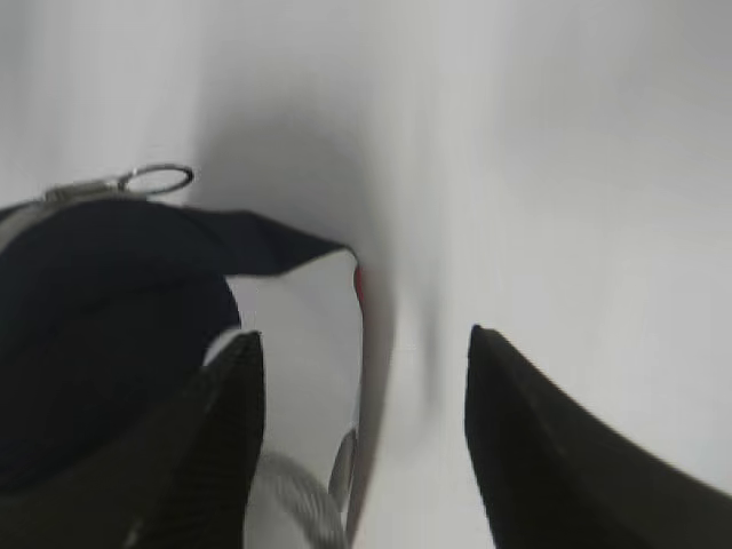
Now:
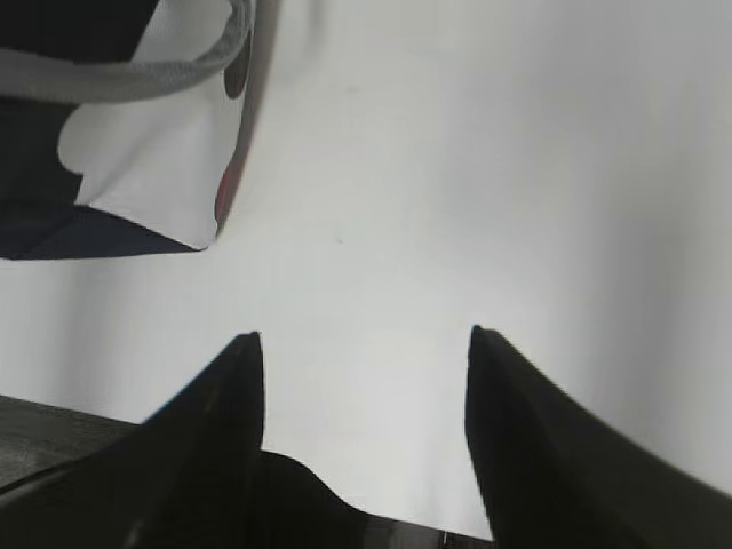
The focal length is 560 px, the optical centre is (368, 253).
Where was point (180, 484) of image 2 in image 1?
on the gripper
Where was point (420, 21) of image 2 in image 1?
hidden
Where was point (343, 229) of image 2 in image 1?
out of view
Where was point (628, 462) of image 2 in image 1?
on the gripper
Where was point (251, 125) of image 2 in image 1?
[357, 497]
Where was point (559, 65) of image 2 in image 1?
out of view
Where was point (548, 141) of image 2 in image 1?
out of view
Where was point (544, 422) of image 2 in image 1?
on the gripper
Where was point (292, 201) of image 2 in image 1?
out of view
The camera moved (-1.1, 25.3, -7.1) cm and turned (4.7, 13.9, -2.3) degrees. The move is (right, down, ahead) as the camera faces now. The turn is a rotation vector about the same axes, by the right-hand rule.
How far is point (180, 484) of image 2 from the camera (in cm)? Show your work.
In image 1: it moves with the camera, so can't triangulate
Estimated depth ≈ 7.1 cm
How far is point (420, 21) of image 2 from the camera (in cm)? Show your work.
In image 1: hidden, so can't triangulate
Estimated depth ≈ 35.3 cm
